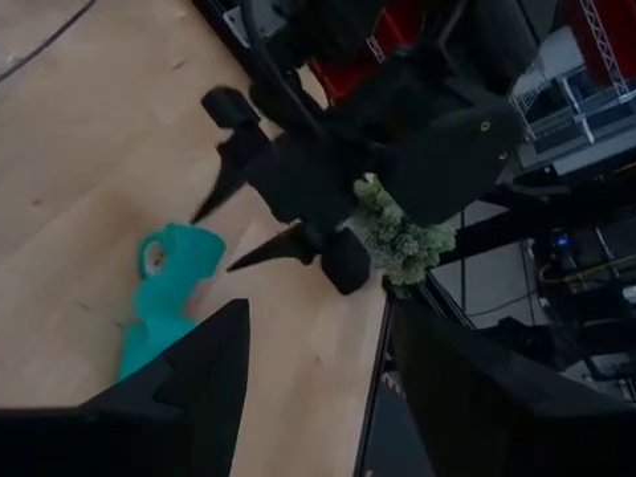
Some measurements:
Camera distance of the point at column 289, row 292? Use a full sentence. In this image, the depth of the point at column 289, row 292 is roughly 18 in.
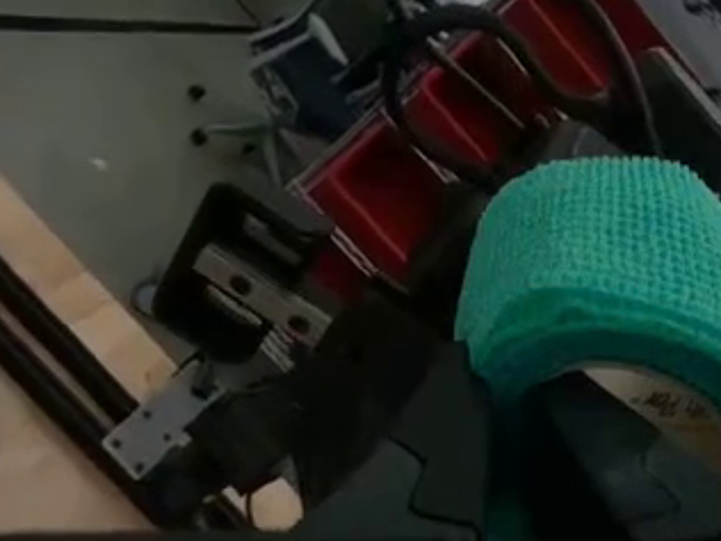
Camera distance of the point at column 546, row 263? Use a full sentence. In this image, the depth of the point at column 546, row 263 is roughly 4 in.
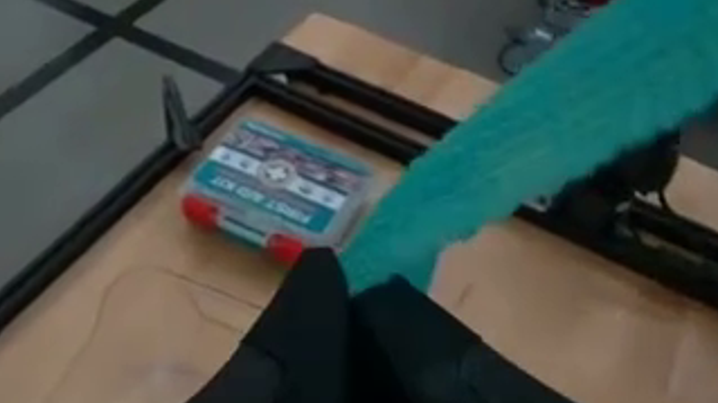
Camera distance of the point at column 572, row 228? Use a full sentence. In this image, the depth of the point at column 572, row 228 is roughly 28 in.
